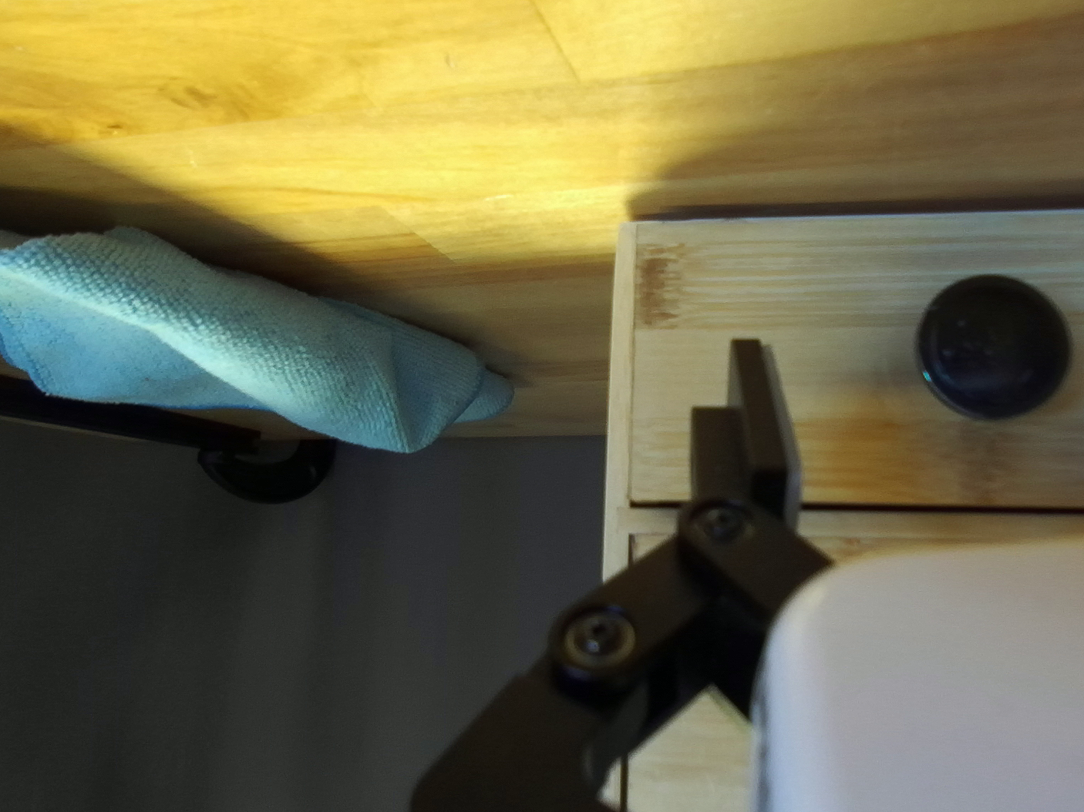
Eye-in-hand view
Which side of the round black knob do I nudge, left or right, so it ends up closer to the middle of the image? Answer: Right
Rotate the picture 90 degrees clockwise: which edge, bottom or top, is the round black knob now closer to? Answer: Bottom
